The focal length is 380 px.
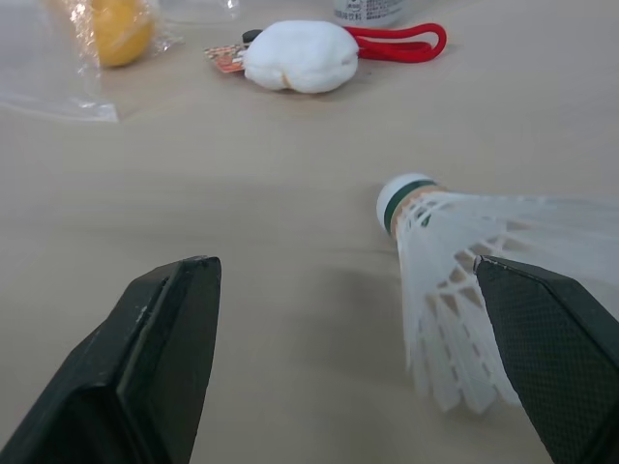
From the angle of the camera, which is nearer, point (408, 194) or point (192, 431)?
point (192, 431)

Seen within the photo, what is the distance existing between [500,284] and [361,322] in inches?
1.93

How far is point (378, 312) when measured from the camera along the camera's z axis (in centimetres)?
12.7

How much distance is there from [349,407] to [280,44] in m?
0.211

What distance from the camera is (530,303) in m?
0.076

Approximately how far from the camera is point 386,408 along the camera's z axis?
95 mm

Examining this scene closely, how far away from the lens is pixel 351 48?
230mm

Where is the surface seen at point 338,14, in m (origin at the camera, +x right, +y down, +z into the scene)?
(0.021, -0.171, 0.296)

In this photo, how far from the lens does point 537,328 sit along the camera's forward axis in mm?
74

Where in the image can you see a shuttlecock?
(455, 253)

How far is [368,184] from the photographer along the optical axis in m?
0.175

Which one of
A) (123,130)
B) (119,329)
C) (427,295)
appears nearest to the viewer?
(119,329)

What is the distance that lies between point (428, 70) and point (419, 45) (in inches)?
1.05

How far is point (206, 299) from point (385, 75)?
0.216 metres

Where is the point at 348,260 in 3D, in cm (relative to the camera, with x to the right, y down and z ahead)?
(1.4, 1.1, 14.6)

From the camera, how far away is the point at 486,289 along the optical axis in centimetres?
9.5

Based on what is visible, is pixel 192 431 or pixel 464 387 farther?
pixel 464 387

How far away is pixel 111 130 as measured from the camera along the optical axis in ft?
0.810
